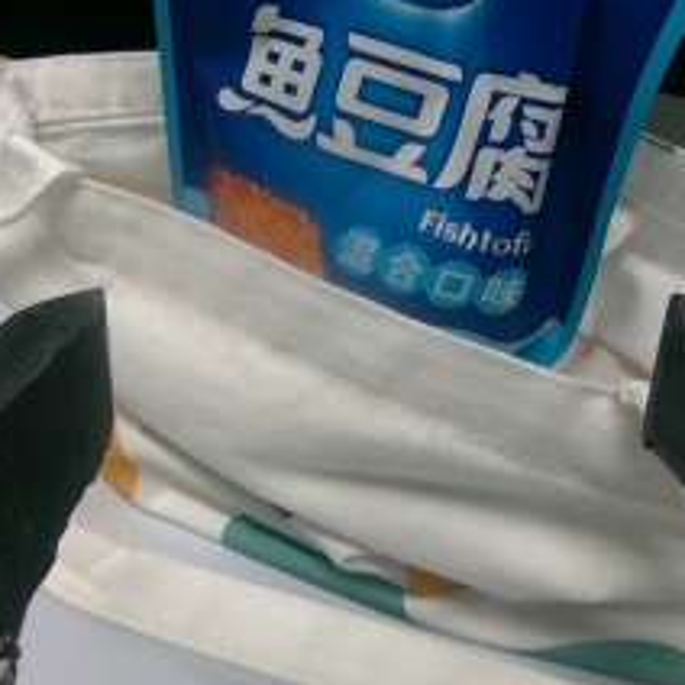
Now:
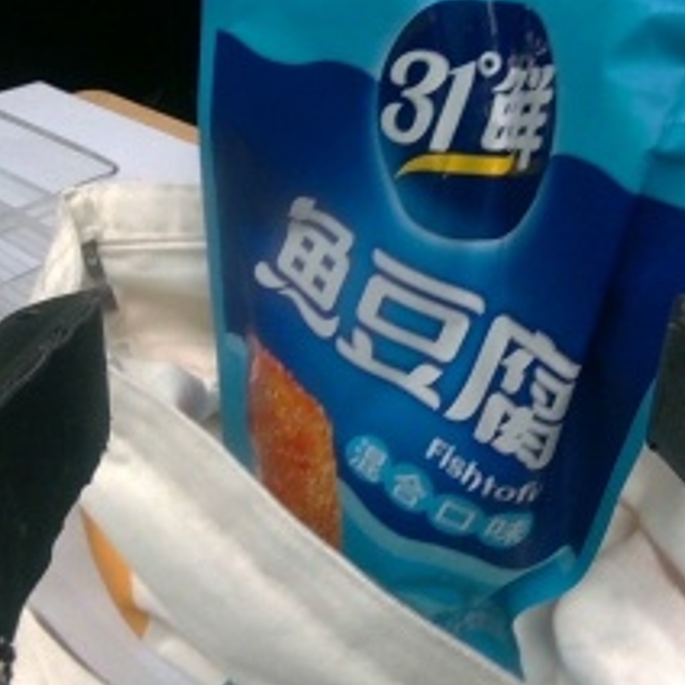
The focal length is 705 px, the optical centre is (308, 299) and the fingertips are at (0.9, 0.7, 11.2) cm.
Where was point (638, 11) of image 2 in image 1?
out of view
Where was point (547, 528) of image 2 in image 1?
[536, 293]
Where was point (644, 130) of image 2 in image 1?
out of view
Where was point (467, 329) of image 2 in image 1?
[446, 99]
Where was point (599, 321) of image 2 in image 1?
[582, 41]
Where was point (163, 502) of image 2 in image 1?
[155, 314]
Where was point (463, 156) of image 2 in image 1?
out of view
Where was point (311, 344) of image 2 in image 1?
[289, 150]
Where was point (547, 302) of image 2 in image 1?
[528, 44]
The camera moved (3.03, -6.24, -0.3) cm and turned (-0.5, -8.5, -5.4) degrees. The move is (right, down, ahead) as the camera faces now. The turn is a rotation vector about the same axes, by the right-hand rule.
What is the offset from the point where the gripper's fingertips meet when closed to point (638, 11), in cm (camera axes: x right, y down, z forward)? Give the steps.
Same point in image 1: out of view, so can't triangulate
Depth ≈ 14.1 cm
Right of the camera = (x - centre x) × depth / focal length = (638 - 308) × 14.1 / 705 = 6.6 cm
Down from the camera = (y - centre y) × depth / focal length = (11 - 299) × 14.1 / 705 = -5.8 cm
From the fingertips = (right, down, depth) - fingertips = (6.6, -5.8, 14.1) - (0.9, 0.7, 11.2) = (5.7, -6.5, 2.9) cm
Between the fingers? no
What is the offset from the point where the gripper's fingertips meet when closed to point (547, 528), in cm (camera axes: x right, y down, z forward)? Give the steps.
Same point in image 1: (536, 293)
Lens distortion: small
Without the rotation = (536, 293) rotated by (0.5, 8.5, 5.4) degrees = (658, 314)
Disparity in y = 314 - 528 = -214 px
Pixels from centre = 314 - 299 = 15 px
Depth = (focal length × move down - pixels from centre × move ahead) / disparity = (705 × (-6.24) - 15 × (-0.3)) / (-214) = (-4399.2 - (-4.5)) / (-214) = -4394.7 / (-214) = 20.5 cm
Right of the camera = (x - centre x) × depth / focal length = (547 - 308) × 20.5 / 705 = 6.9 cm
Down from the camera = (y - centre y) × depth / focal length = (528 - 299) × 20.5 / 705 = 6.7 cm
From the fingertips = (right, down, depth) - fingertips = (6.9, 6.7, 20.5) - (0.9, 0.7, 11.2) = (6.0, 6.0, 9.3) cm
Between the fingers? no
